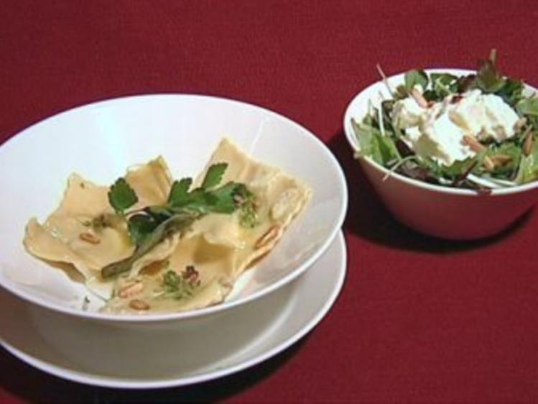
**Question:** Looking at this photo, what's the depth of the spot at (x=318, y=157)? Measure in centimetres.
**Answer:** 88.9 cm.

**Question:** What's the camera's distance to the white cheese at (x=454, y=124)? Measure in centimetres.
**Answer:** 91.6 cm, roughly.

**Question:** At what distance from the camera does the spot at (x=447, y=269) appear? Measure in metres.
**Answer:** Maybe 0.924 m.

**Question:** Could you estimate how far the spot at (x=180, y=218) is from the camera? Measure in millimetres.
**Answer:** About 875 mm from the camera.

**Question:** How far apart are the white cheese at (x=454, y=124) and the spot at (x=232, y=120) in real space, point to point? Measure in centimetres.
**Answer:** Roughly 15.9 cm.

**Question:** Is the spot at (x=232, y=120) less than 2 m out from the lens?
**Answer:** yes

